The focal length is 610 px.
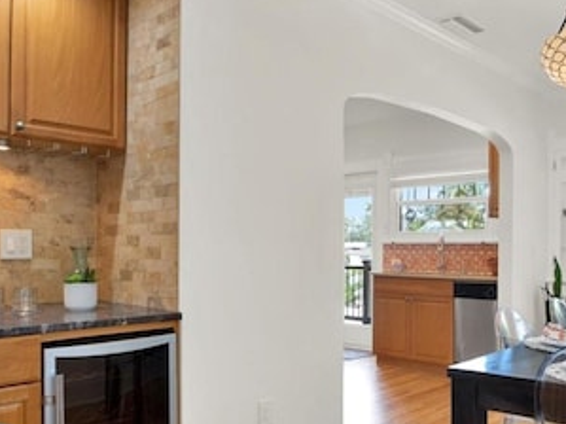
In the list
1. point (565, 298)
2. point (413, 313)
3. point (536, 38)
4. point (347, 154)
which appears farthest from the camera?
point (347, 154)

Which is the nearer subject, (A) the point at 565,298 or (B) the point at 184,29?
(B) the point at 184,29

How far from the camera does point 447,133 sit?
599 cm

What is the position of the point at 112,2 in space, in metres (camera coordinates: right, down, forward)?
(-0.73, -0.92, 2.87)

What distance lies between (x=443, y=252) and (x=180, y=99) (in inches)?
162

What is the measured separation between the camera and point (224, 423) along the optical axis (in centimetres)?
261

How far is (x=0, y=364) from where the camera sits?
2.10 m

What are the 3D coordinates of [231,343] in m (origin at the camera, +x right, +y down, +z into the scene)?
(-0.21, 0.57, 2.66)

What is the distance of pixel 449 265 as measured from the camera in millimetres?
5955

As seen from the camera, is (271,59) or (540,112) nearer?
(271,59)

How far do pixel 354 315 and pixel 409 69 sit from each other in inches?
154

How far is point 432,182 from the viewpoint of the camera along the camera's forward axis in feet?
20.2

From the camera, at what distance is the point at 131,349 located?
2369 millimetres

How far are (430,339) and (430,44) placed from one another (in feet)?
9.32

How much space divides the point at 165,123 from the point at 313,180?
2.57 feet

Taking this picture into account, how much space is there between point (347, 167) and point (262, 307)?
13.7ft

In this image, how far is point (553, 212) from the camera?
5.02m

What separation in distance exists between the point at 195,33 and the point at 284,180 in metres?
0.75

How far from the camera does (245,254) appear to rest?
2.72 meters

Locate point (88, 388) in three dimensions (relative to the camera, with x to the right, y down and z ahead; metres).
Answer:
(-0.68, 0.64, 2.27)

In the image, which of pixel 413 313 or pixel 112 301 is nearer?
pixel 112 301

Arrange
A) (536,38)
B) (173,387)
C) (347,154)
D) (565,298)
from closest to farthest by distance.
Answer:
(173,387) → (536,38) → (565,298) → (347,154)

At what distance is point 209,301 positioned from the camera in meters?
2.59
